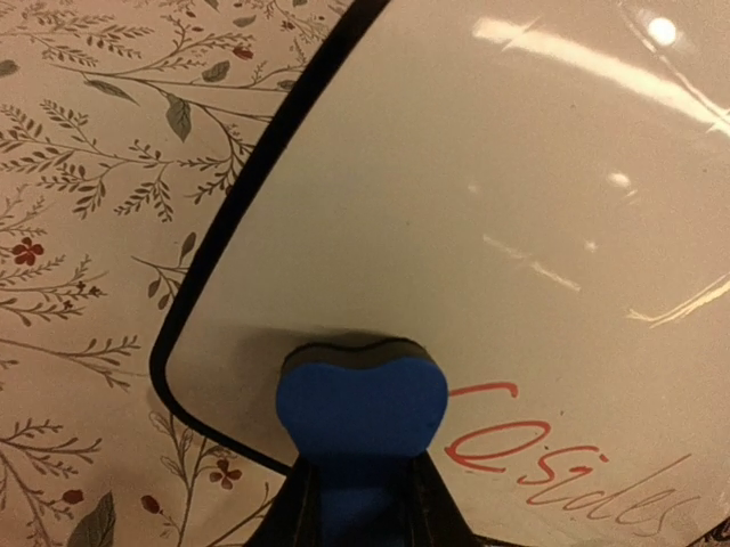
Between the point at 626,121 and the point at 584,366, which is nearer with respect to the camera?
the point at 626,121

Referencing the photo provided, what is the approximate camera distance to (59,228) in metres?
0.138

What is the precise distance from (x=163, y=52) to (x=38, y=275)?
0.170m

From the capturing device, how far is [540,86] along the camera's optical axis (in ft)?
0.227

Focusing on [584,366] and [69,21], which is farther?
[69,21]

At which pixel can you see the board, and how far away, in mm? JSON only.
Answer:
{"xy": [513, 217], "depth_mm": 83}

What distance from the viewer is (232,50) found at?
9.54 inches

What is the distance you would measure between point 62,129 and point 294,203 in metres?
0.172

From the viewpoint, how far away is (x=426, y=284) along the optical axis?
3.56 inches

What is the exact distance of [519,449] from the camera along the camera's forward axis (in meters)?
0.117

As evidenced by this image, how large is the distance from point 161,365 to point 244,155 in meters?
0.138

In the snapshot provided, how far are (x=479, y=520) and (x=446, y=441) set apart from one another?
0.062 m

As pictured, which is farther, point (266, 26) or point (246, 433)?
point (266, 26)

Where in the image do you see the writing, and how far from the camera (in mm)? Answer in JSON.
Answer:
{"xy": [545, 470], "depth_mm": 124}

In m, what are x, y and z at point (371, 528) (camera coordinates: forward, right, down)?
(0.081, 0.002, 0.064)

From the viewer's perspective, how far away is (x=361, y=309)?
0.094m

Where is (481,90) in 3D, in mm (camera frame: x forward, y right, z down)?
(70, 24, -36)

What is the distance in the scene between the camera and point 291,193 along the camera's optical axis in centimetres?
8.1

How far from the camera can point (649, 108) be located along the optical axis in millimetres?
69
